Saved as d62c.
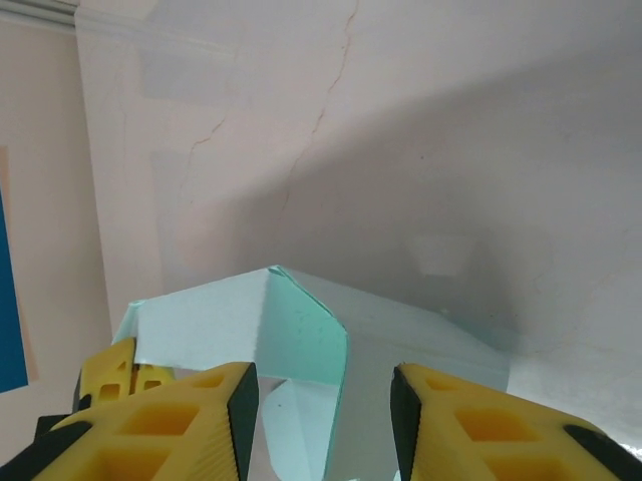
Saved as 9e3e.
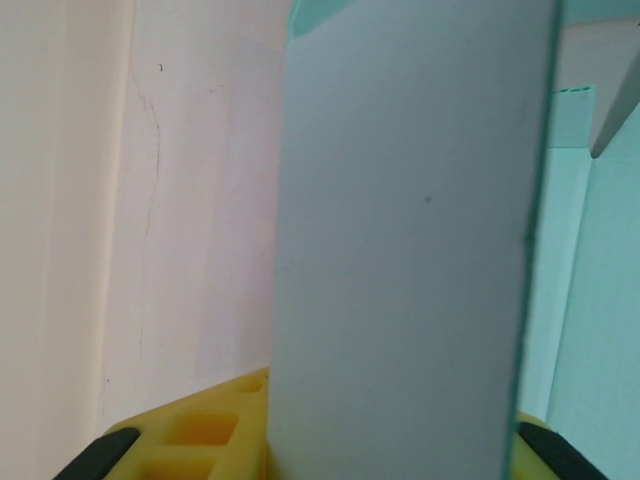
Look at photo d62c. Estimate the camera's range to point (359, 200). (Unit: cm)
23.5 centimeters.
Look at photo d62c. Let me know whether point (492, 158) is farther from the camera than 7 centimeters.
Yes.
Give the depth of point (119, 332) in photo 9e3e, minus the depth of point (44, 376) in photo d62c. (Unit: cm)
-35.6 centimeters.
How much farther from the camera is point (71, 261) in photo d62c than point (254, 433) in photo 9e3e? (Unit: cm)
65.6 centimeters.
